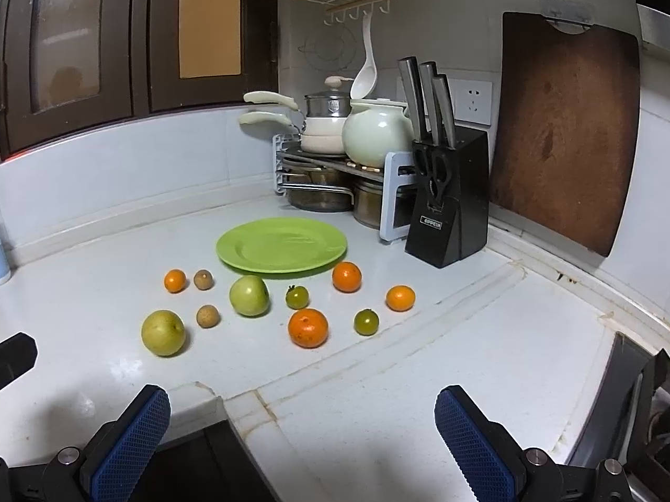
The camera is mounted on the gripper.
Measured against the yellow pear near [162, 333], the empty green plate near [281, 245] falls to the right in the image.
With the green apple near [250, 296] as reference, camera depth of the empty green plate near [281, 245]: farther.
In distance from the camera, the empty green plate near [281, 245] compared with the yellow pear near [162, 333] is farther.
